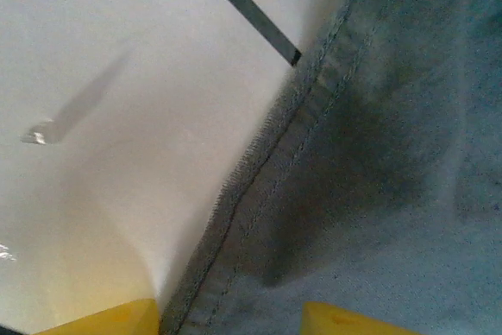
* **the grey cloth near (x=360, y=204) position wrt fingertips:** 40mm right, 23mm up, 23mm forward.
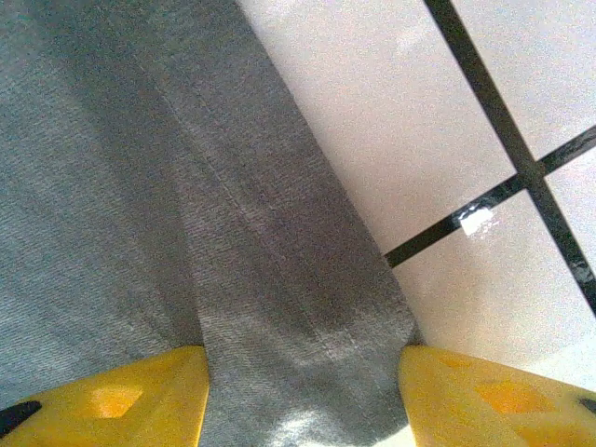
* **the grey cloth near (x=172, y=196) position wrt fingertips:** 29mm left, 43mm up, 5mm forward.
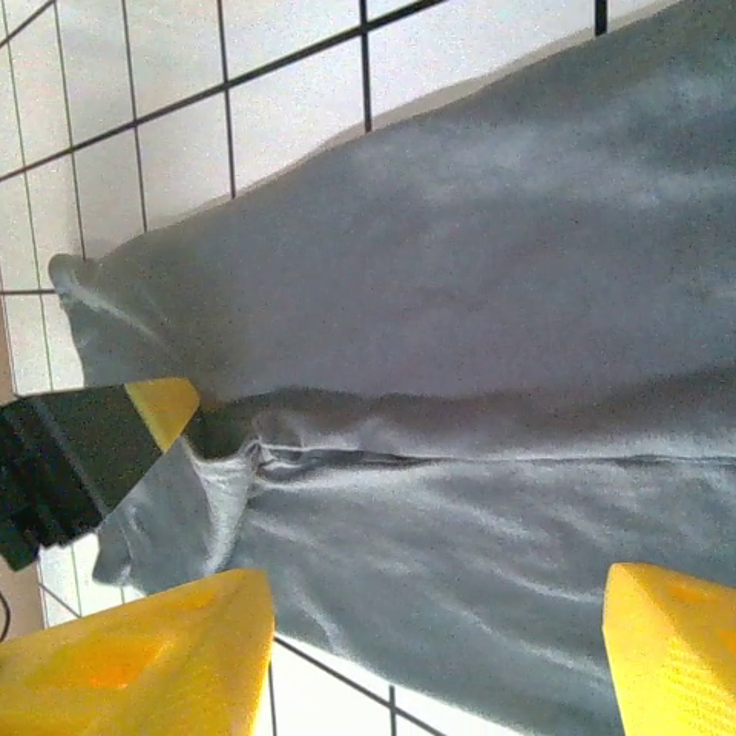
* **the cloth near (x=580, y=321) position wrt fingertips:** 47mm right, 2mm up, 112mm forward.
